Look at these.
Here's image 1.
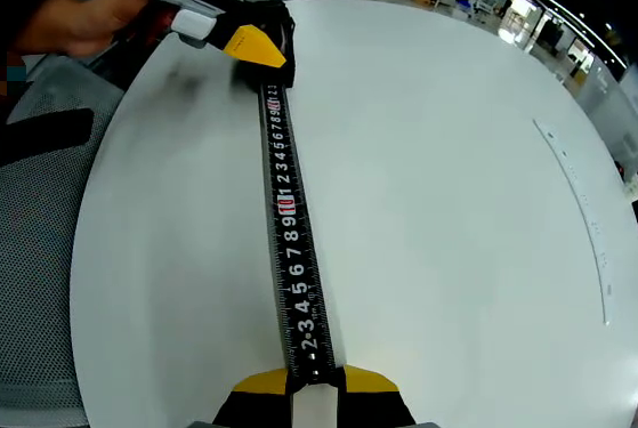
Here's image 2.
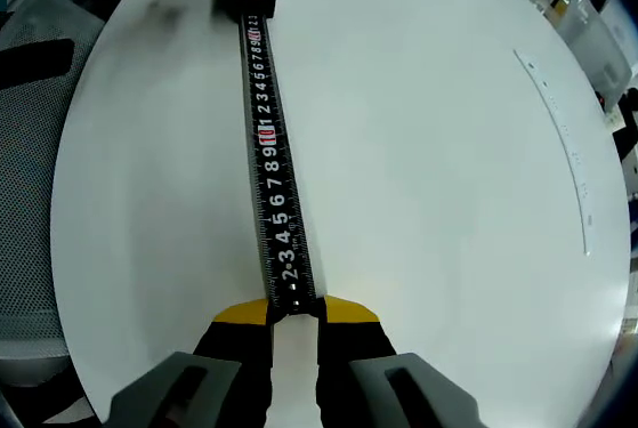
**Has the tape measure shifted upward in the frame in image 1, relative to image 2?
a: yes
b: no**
b

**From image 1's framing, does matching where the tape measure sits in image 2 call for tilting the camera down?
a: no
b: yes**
b

